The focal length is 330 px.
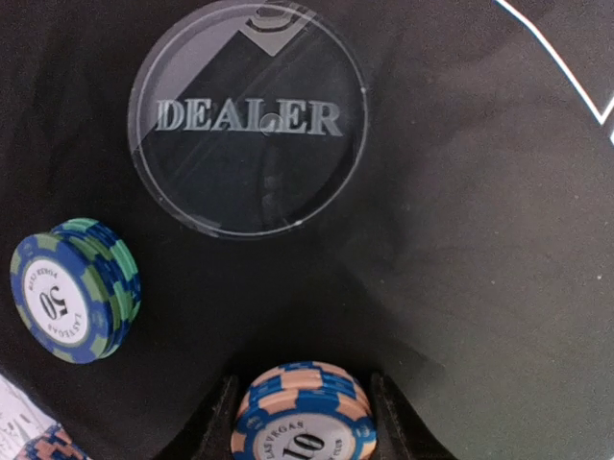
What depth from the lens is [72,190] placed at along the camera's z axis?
84 millimetres

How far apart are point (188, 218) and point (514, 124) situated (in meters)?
0.092

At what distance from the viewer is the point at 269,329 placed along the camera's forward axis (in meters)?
0.090

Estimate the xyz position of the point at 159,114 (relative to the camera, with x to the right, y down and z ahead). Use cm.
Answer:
(-3.8, -2.9, 7.5)

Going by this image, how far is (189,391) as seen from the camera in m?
0.096

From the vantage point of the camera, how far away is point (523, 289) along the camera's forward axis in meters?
0.085

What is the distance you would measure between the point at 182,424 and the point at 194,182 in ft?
0.288

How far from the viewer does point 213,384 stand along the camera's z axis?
9.5 cm

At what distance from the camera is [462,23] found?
7.0cm

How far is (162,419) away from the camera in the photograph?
0.100m

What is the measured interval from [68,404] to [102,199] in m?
0.099

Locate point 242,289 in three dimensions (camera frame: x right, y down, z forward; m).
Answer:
(-0.018, 0.016, 0.087)

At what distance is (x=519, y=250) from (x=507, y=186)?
1.9 centimetres

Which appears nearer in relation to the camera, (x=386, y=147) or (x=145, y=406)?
(x=386, y=147)

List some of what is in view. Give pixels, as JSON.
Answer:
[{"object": "clear DEALER button", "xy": [250, 114]}]

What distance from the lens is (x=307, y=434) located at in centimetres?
7.4

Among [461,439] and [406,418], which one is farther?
[461,439]
